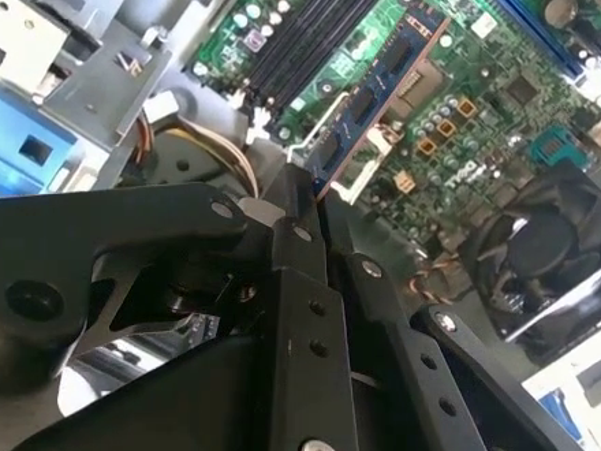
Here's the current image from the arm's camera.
Find which of the point at (242, 327) and the point at (518, 279) lies farther from the camera. Answer in a sentence.
The point at (518, 279) is farther.
how far away is the point at (495, 14) from the camera in this shot
Answer in a sentence.
I'd estimate 343 millimetres.
Is the point at (373, 407) nearer the camera than the point at (324, 48) is? Reply YES or NO.
YES
Depth of the point at (227, 89) from the viewer? Tell me briefly.
357 millimetres from the camera.
Does the point at (577, 107) fall at a range of less than 700 millimetres from the camera? Reply YES or NO.
YES
Roughly how far is the point at (324, 48) from the point at (577, 107) in the actual scene? Tell me briefly.
~184 millimetres
